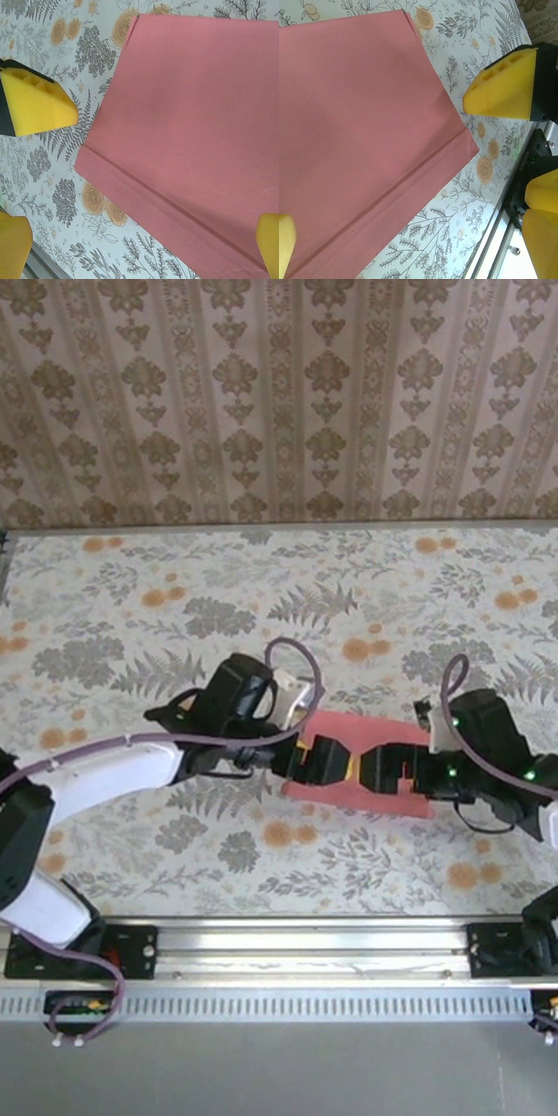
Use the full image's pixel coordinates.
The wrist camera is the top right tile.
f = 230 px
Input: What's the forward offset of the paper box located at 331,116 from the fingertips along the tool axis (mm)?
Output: 84
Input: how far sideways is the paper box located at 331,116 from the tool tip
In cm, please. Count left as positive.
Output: +5.3
